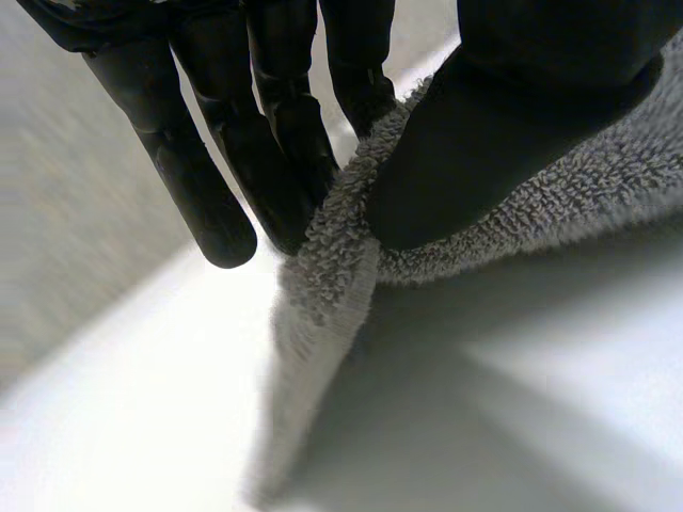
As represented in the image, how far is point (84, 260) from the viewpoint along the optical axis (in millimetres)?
571

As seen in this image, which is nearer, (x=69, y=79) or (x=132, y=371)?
(x=132, y=371)

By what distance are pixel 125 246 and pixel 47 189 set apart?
0.117 meters

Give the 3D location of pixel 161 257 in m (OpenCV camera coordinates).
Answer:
(-0.266, -0.003, 0.614)

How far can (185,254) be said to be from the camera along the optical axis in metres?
0.590

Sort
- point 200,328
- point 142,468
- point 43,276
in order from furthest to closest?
point 43,276 → point 200,328 → point 142,468

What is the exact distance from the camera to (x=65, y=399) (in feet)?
1.335

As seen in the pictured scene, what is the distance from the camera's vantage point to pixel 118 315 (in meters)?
0.536

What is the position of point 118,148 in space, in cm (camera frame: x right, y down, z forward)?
(-30.3, -15.0, 56.4)

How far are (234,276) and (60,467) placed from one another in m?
0.200

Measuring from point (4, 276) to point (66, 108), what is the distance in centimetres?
23.1

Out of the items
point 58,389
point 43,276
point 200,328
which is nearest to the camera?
point 200,328

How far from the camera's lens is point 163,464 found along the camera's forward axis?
0.783 ft

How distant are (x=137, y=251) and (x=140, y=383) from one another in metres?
0.312

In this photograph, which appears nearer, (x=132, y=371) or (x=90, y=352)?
(x=132, y=371)

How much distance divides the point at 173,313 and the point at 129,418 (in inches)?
5.46

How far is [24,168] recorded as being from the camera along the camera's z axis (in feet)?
1.708

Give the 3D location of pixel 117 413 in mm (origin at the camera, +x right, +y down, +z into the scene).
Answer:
(-173, 119, 320)

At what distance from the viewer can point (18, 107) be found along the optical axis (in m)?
0.507

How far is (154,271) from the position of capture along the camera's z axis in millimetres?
612

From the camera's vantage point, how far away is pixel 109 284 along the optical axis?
23.26 inches

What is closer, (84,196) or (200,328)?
(200,328)

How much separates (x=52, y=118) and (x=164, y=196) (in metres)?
0.160
